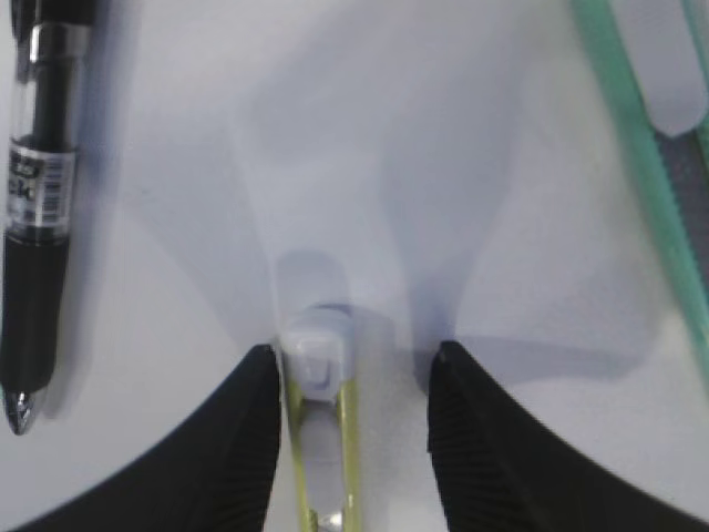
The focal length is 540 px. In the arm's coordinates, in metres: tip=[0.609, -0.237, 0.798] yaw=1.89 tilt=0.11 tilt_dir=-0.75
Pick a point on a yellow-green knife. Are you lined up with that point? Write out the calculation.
Yellow-green knife: at (320, 443)
Going straight down, the gripper lands at: (351, 359)
Gap right in the picture: about -0.005 m
Gap up in the picture: about -0.013 m
Picture right, in the arm's axes = (cos(yaw), sin(yaw)) = (cos(1.89), sin(1.89)) = (-0.314, 0.949)
Picture up, in the arm's axes = (-sin(yaw), cos(yaw)) = (-0.949, -0.314)
Move = gap right * picture right + gap up * picture up = -0.005 * (-0.314, 0.949) + (-0.013) * (-0.949, -0.314) = (0.014, -0.001) m
New position = tip + move = (0.609, -0.237) + (0.014, -0.001) = (0.623, -0.238) m
Length of the move = sqrt(0.014^2 + (-0.001)^2) = 0.014 m
Lined up (within 0.02 m)? 0.014 < 0.02, so yes
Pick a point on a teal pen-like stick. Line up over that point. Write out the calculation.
Teal pen-like stick: at (654, 187)
Going straight down, the gripper lands at: (351, 359)
Gap right in the picture: about 0.053 m
Gap up in the picture: about 0.043 m
Picture right, in the arm's axes = (cos(yaw), sin(yaw)) = (cos(1.89), sin(1.89)) = (-0.314, 0.949)
Picture up, in the arm's axes = (-sin(yaw), cos(yaw)) = (-0.949, -0.314)
Move = gap right * picture right + gap up * picture up = 0.053 * (-0.314, 0.949) + 0.043 * (-0.949, -0.314) = (-0.057, 0.037) m
New position = tip + move = (0.609, -0.237) + (-0.057, 0.037) = (0.552, -0.200) m
Length of the move = sqrt((-0.057)^2 + 0.037^2) = 0.068 m
Lined up before the move (within 0.02 m)? 0.068 >= 0.02, so no
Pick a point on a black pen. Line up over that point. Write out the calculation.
Black pen: at (39, 210)
Going straight down, the gripper lands at: (351, 359)
Gap right in the picture: about -0.059 m
Gap up in the picture: about 0.035 m
Picture right, in the arm's axes = (cos(yaw), sin(yaw)) = (cos(1.89), sin(1.89)) = (-0.314, 0.949)
Picture up, in the arm's axes = (-sin(yaw), cos(yaw)) = (-0.949, -0.314)
Move = gap right * picture right + gap up * picture up = -0.059 * (-0.314, 0.949) + 0.035 * (-0.949, -0.314) = (-0.015, -0.067) m
New position = tip + move = (0.609, -0.237) + (-0.015, -0.067) = (0.594, -0.304) m
Length of the move = sqrt((-0.015)^2 + (-0.067)^2) = 0.069 m
Lined up before the move (within 0.02 m)? 0.069 >= 0.02, so no
